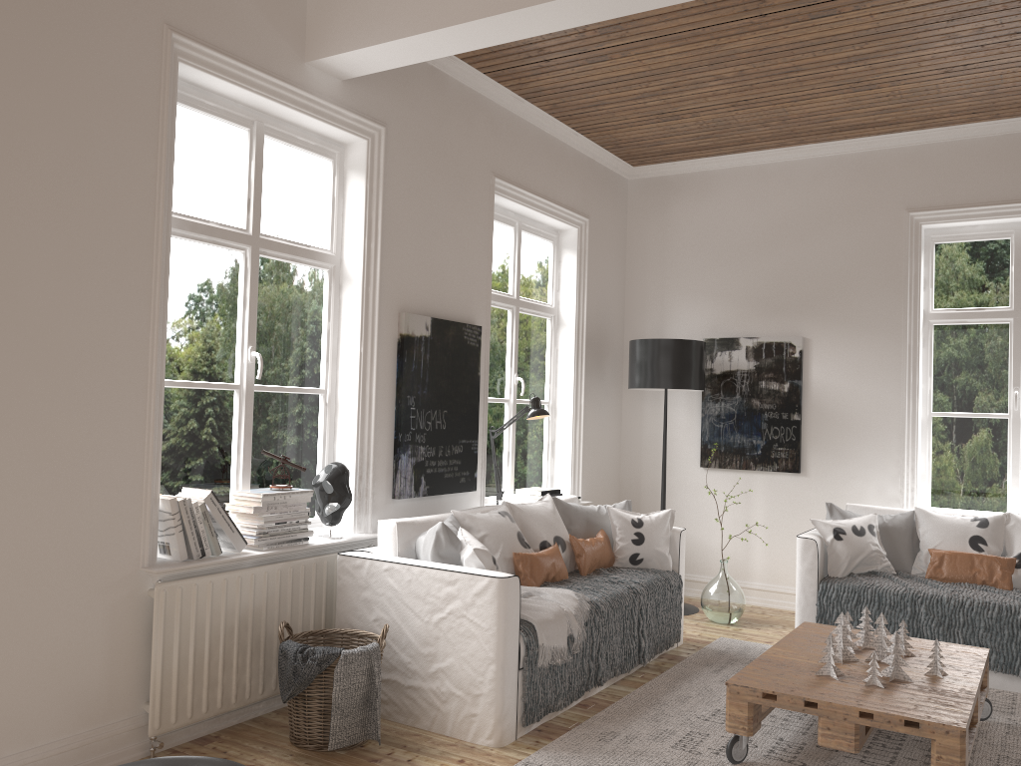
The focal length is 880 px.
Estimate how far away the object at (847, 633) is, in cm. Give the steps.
Edge pixels: (841, 613), (851, 659)
Physical size ≈ 19.7 cm
Size in the image = √((851 − 841)² + (659 − 613)²) = 47 px
Distance = focal length × physical size / size in the image = 880 × 19.7 / 47 = 368.9 cm
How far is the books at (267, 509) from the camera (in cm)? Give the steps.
Edge pixels: (225, 509), (309, 509)
Physical size ≈ 35.2 cm
Size in the image = 309 − 225 = 84 px
Distance = focal length × physical size / size in the image = 880 × 35.2 / 84 = 368.8 cm
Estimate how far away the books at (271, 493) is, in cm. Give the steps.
Edge pixels: (229, 494), (312, 494)
Physical size ≈ 35.0 cm
Size in the image = 312 − 229 = 83 px
Distance = focal length × physical size / size in the image = 880 × 35.0 / 83 = 371.1 cm
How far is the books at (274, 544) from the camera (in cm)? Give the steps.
Edge pixels: (247, 546), (309, 537)
Physical size ≈ 26.3 cm
Size in the image = √((309 − 247)² + (546 − 537)²) = 63 px
Distance = focal length × physical size / size in the image = 880 × 26.3 / 63 = 367.4 cm
